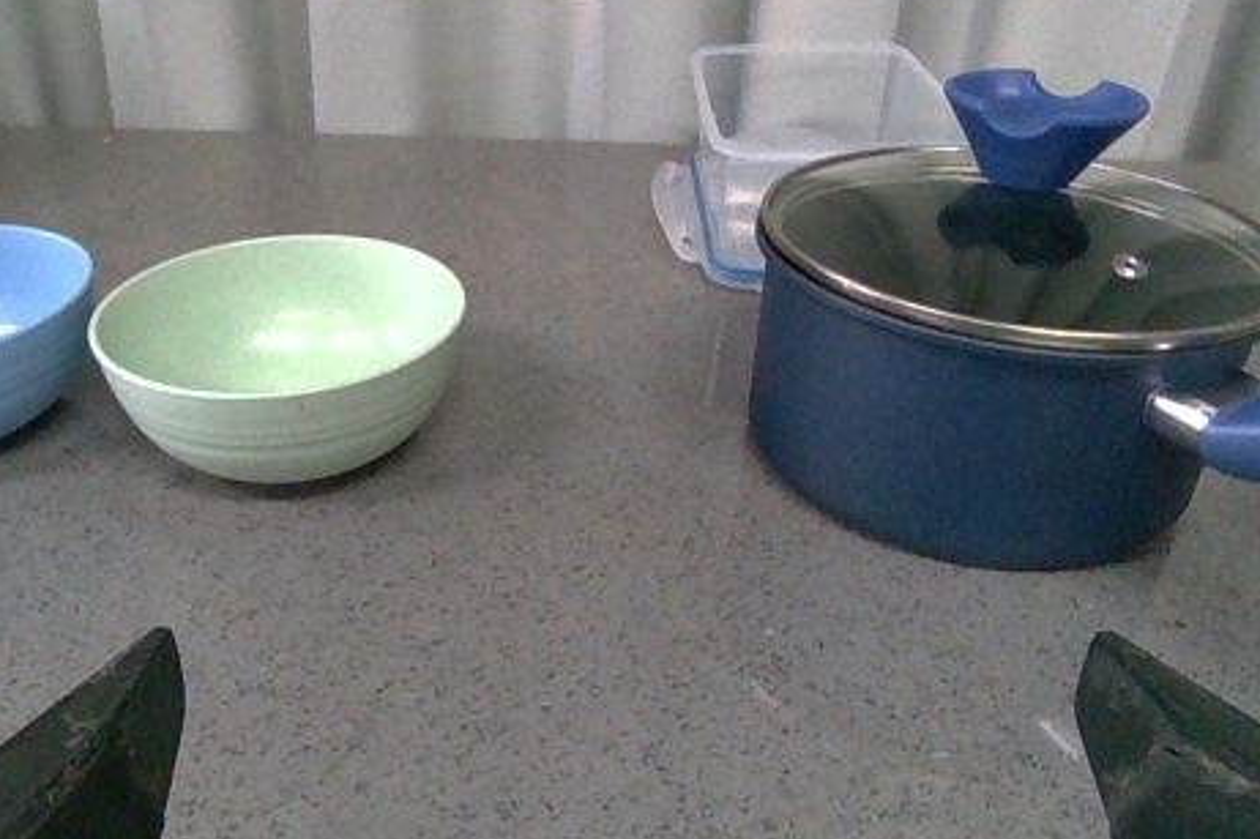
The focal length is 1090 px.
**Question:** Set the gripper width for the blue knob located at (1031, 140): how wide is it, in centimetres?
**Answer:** Just about 3.3cm.

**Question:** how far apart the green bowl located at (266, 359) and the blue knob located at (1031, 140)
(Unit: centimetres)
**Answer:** Approximately 29.3cm.

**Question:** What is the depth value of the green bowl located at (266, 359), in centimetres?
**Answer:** Somewhere near 44.9cm.

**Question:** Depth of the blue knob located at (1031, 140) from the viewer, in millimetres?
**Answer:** Roughly 334mm from the viewpoint.

